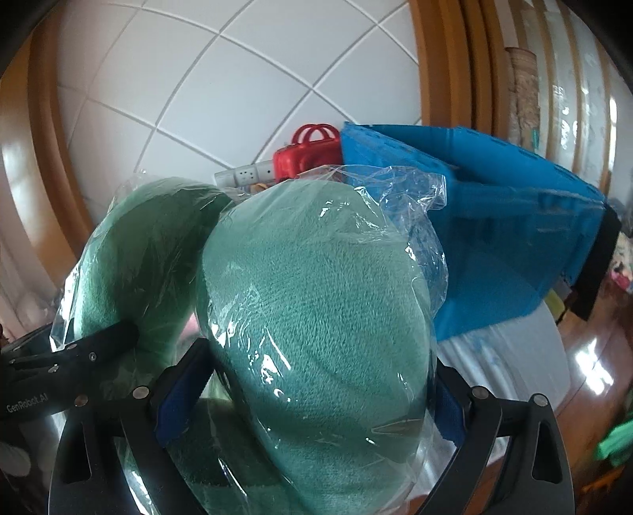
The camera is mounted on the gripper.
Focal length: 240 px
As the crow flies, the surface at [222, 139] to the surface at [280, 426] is 925 mm.
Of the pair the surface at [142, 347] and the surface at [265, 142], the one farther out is the surface at [265, 142].
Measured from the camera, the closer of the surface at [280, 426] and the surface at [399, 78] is the surface at [280, 426].
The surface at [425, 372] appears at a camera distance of 84 mm.
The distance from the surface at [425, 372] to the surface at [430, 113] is 1003 mm.
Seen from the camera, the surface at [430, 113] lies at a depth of 723 mm.
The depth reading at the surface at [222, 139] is 762 mm.
